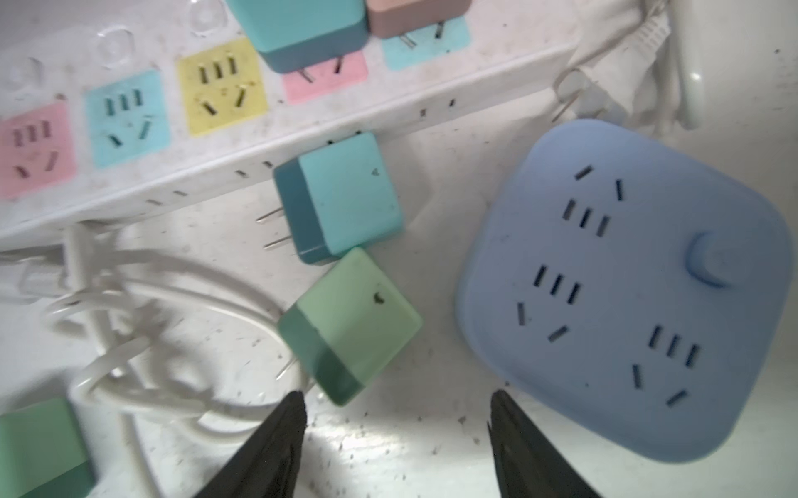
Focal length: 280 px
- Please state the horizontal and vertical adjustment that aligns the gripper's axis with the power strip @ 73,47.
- Go 0.140 m left and 0.105 m up.
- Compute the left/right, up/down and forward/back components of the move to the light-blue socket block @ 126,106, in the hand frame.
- Go 0.112 m left, 0.083 m up and 0.069 m forward.
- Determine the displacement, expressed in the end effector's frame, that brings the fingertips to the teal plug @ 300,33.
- Using the gripper's own axes, the move from the fingertips to the teal plug @ 300,33 is 0.032 m left, 0.105 m up and 0.057 m forward.
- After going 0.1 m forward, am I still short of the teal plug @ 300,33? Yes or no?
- No.
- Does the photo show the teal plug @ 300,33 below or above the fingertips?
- In the photo, the teal plug @ 300,33 is above the fingertips.
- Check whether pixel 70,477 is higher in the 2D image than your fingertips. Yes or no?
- No.
